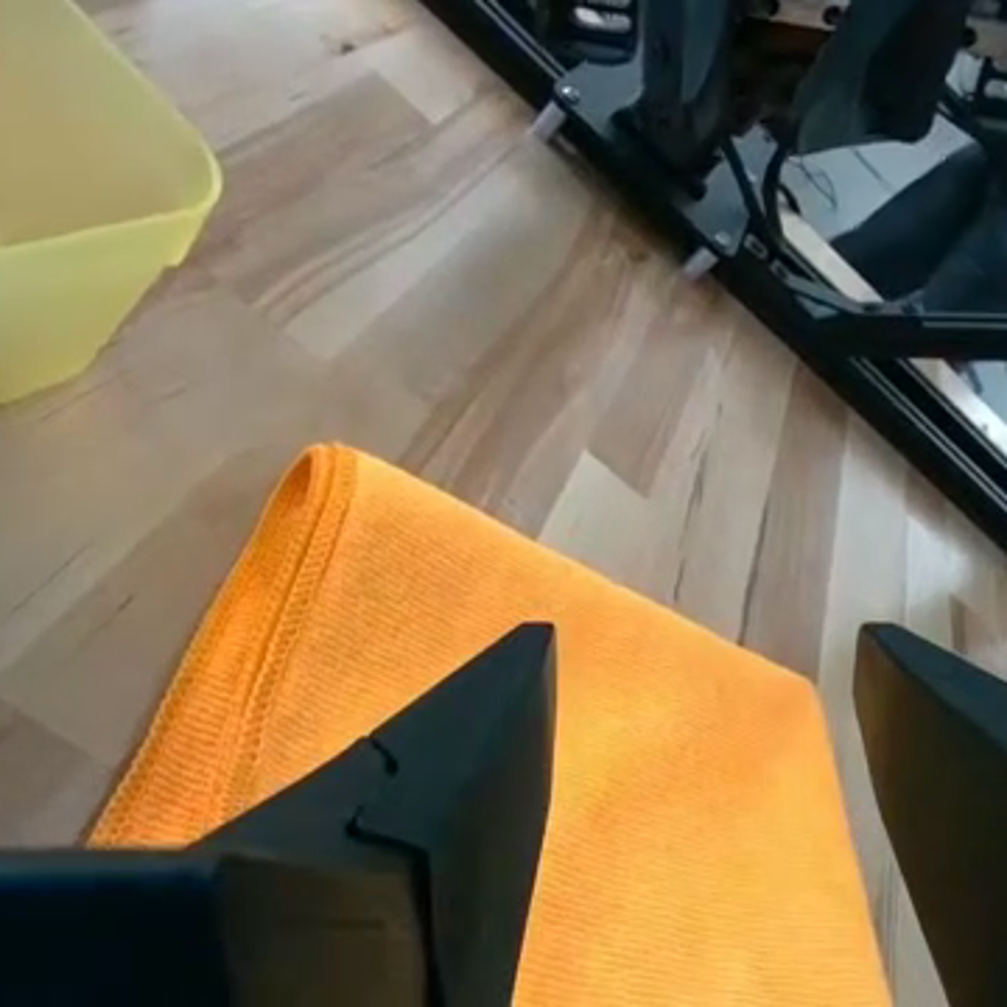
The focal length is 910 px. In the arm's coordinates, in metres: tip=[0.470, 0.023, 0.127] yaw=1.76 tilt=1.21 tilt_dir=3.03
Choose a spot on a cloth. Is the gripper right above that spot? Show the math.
Cloth: pixel (697, 893)
Going straight down, the gripper lands at: (274, 959)
Error right in the image: about 0.120 m
Error up in the image: about 0.041 m
Image right, in the arm's axes = (cos(yaw), sin(yaw)) = (cos(1.76), sin(1.76)) = (-0.188, 0.982)
Image up, in the arm's axes = (-sin(yaw), cos(yaw)) = (-0.982, -0.188)
Move = error right * image right + error up * image up = 0.120 * (-0.188, 0.982) + 0.041 * (-0.982, -0.188) = (-0.063, 0.110) m
New position = tip + move = (0.470, 0.023) + (-0.063, 0.110) = (0.407, 0.133) m
Distance to move = sqrt((-0.063)^2 + 0.110^2) = 0.127 m
Lined up (within 0.02 m)? 0.127 >= 0.02, so no
